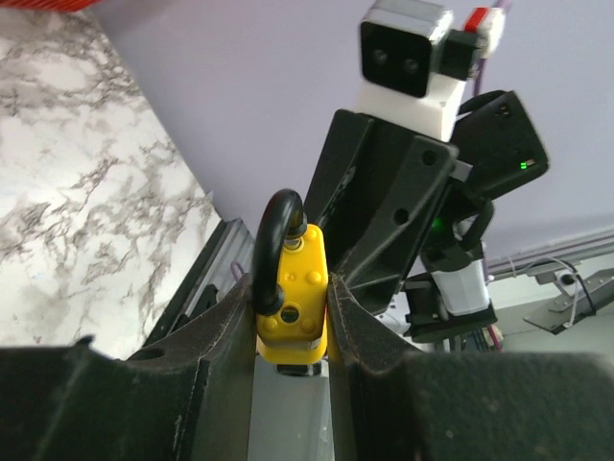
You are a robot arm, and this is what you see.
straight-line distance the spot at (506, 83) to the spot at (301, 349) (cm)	63.7
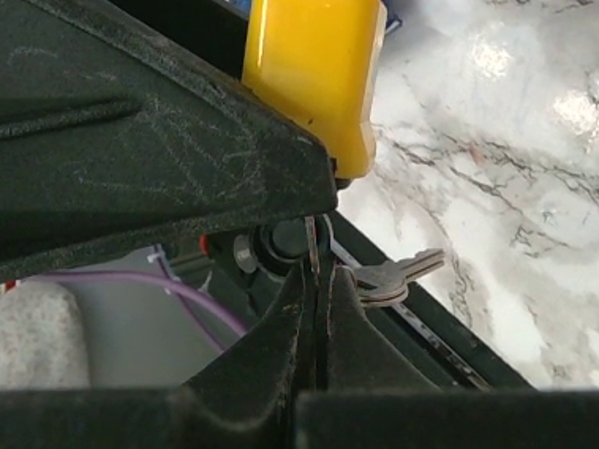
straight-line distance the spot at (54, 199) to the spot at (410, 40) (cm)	26.4
